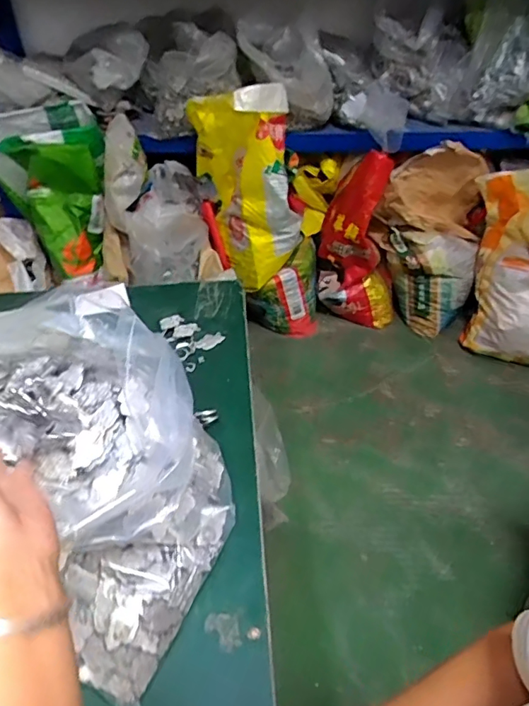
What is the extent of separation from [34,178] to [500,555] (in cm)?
157.3

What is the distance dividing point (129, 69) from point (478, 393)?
1.432 m

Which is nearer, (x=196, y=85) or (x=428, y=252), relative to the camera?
(x=196, y=85)

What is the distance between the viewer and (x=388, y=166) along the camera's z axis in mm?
1492

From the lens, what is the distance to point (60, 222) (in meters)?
1.490

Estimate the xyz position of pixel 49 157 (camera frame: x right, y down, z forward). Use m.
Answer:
(-0.592, -0.538, 1.391)

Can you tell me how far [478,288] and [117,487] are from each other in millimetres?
1567

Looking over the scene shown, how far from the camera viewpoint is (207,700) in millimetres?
391

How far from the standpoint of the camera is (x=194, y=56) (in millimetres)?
1447

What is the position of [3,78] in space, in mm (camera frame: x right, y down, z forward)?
(-758, -797, 1466)

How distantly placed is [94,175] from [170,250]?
294mm

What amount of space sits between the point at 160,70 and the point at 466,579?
1.647 meters

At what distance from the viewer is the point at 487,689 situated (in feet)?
1.207

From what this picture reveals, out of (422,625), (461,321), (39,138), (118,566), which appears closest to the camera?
(118,566)

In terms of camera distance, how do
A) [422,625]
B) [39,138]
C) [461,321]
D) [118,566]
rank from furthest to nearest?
[461,321] > [39,138] > [422,625] > [118,566]

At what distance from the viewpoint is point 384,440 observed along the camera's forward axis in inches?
56.85

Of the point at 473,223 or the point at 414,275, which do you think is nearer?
the point at 414,275

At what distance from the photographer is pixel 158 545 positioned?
0.426 metres

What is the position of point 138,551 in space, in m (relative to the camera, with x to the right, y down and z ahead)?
(-0.105, 0.165, 0.421)

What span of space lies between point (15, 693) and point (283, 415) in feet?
4.245

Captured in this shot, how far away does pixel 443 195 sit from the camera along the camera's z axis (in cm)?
172.0

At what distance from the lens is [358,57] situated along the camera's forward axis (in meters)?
1.607
